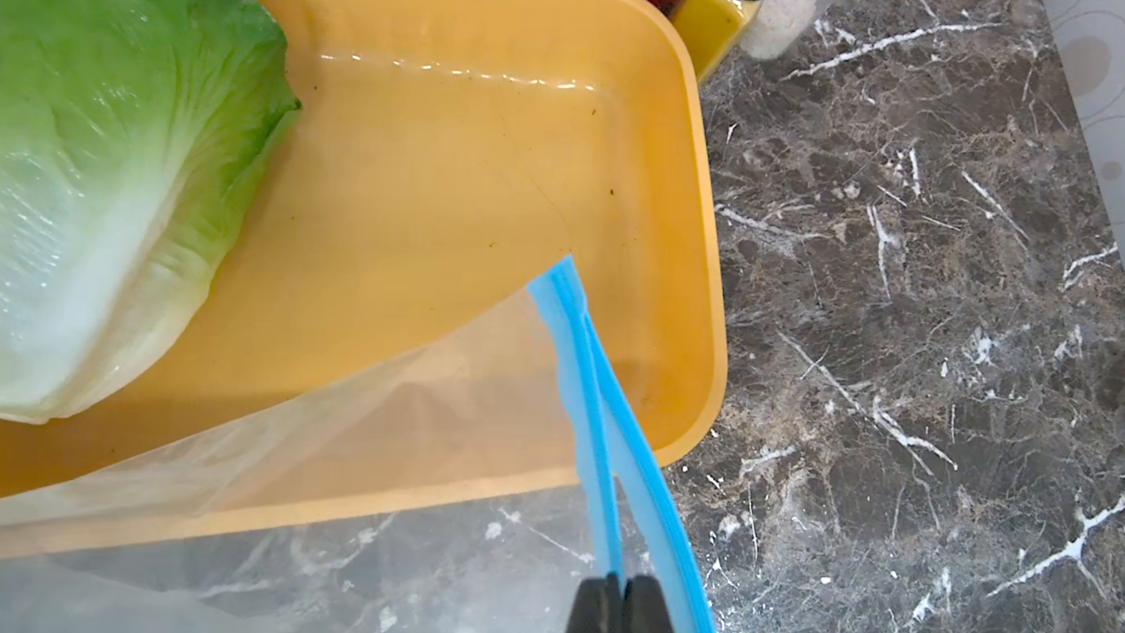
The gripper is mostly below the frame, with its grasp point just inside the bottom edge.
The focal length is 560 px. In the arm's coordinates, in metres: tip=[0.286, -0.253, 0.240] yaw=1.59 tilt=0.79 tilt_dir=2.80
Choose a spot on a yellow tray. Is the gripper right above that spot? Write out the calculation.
Yellow tray: pixel (701, 280)
Going straight down, the gripper lands at: (474, 501)
Offset right in the image ≈ 0.106 m
Offset up in the image ≈ 0.109 m
Image right, in the arm's axes = (cos(yaw), sin(yaw)) = (cos(1.59), sin(1.59)) = (-0.019, 1.000)
Image up, in the arm's axes = (-sin(yaw), cos(yaw)) = (-1.000, -0.019)
Move = offset right · image right + offset up · image up = 0.106 · (-0.019, 1.000) + 0.109 · (-1.000, -0.019) = (-0.111, 0.104) m
Target = tip + move = (0.286, -0.253) + (-0.111, 0.104) = (0.175, -0.149) m
Length of the move = √((-0.111)² + 0.104²) = 0.152 m
Lined up (within 0.02 m)? 0.152 ≥ 0.02, so no
